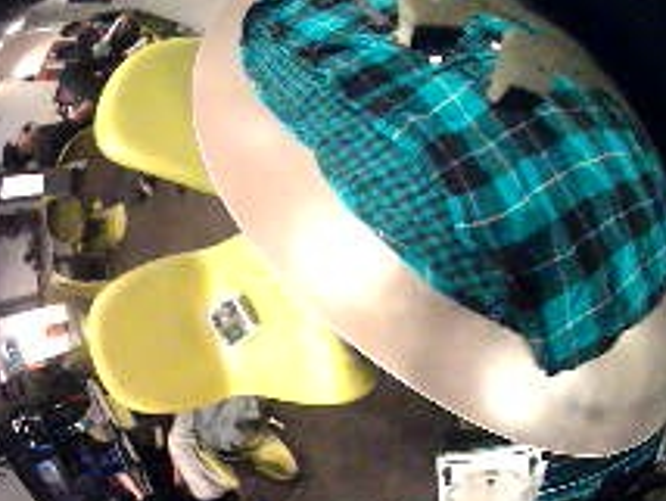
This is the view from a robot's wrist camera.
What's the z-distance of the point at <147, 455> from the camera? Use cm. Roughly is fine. 84 cm
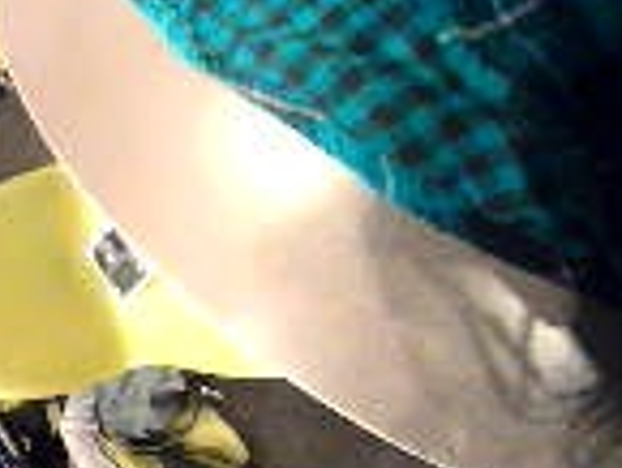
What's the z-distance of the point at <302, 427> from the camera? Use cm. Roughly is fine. 113 cm
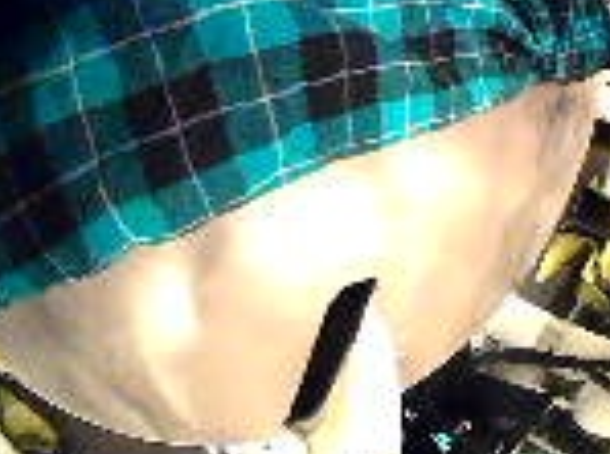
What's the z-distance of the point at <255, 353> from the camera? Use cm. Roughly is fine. 24 cm
